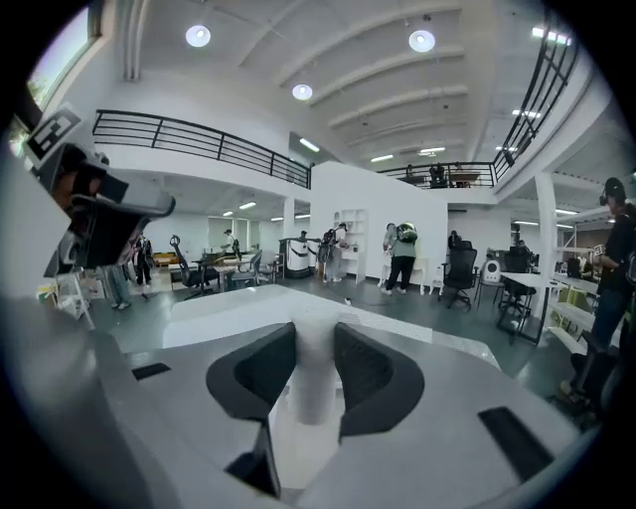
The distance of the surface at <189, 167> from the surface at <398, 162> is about 9.24 meters.
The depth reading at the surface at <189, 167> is 2.35 meters.
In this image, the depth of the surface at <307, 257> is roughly 4.13 meters.
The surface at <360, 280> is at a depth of 3.73 meters.
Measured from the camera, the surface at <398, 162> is 7.10 meters away.
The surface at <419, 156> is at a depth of 6.28 meters.
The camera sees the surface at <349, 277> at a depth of 4.15 meters.
